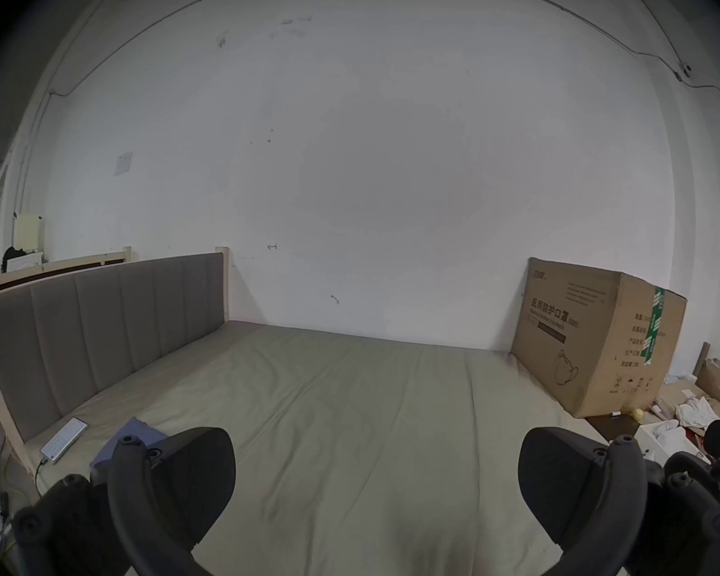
Question: Depth estimate for point (471, 275), please.
Answer: about 44.7 in

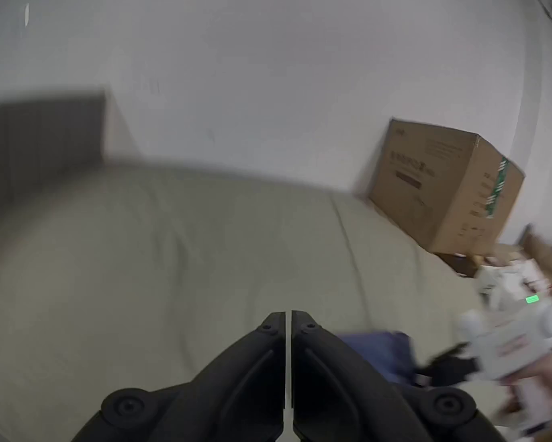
Question: Depth estimate for point (472, 260), please.
Answer: about 29.4 in

